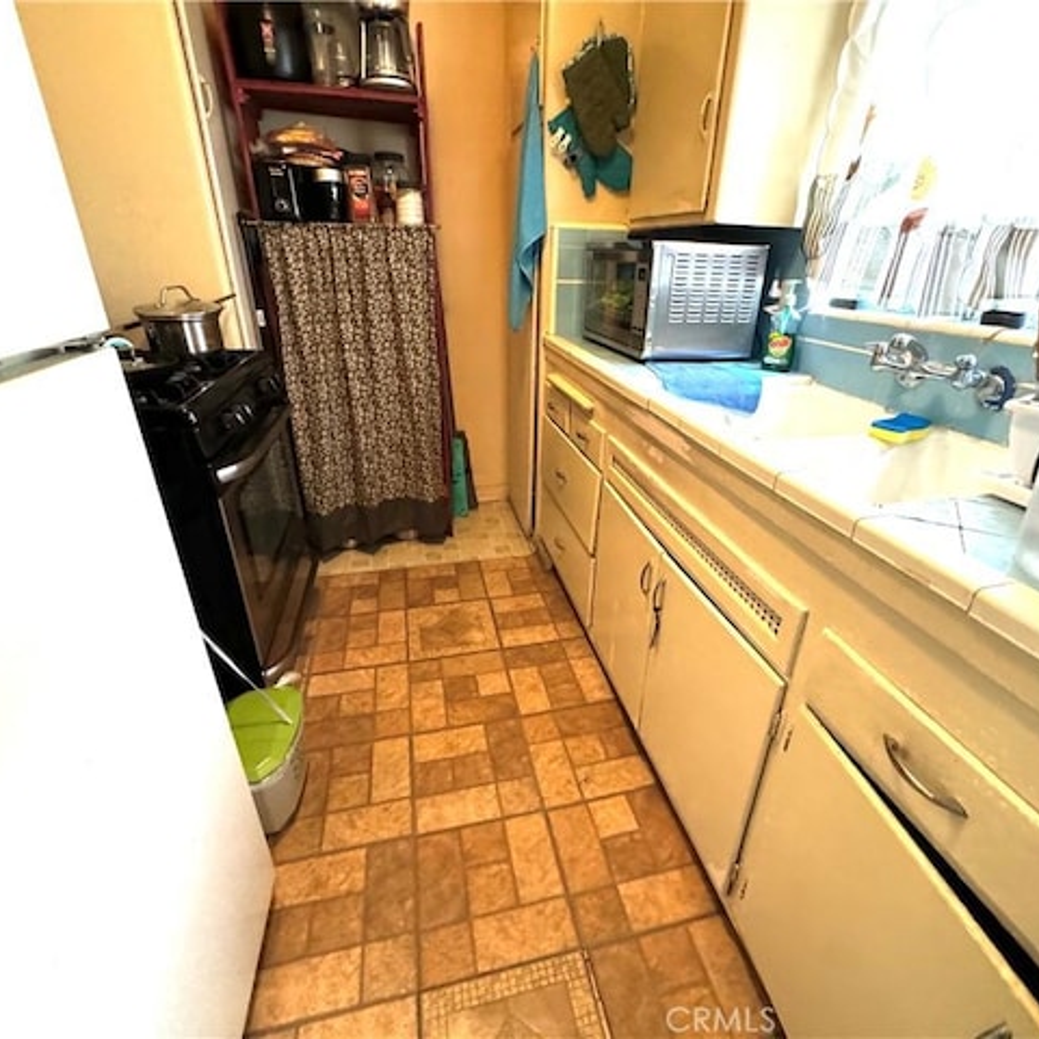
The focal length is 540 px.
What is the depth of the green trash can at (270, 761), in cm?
124.1
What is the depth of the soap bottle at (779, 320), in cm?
147.3
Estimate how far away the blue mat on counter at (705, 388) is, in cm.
136.6
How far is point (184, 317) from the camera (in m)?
1.43
